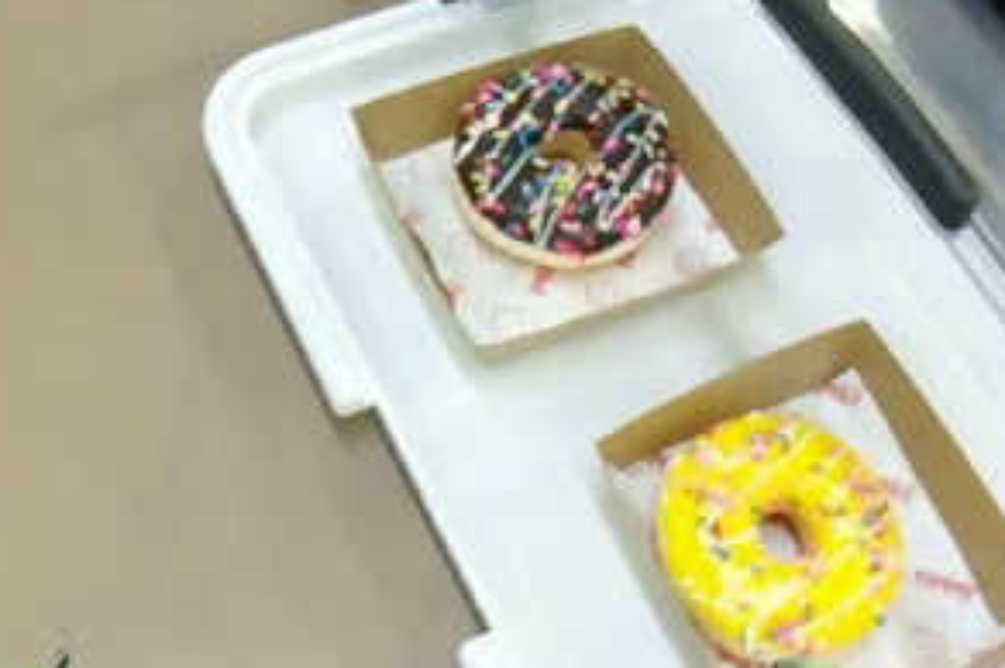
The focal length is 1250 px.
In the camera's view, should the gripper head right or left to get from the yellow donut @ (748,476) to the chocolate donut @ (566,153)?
left
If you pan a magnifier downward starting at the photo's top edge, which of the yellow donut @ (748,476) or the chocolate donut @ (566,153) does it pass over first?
the chocolate donut
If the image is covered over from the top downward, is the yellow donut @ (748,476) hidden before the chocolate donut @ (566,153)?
no
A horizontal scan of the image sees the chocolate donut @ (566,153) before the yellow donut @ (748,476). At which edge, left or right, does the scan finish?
right
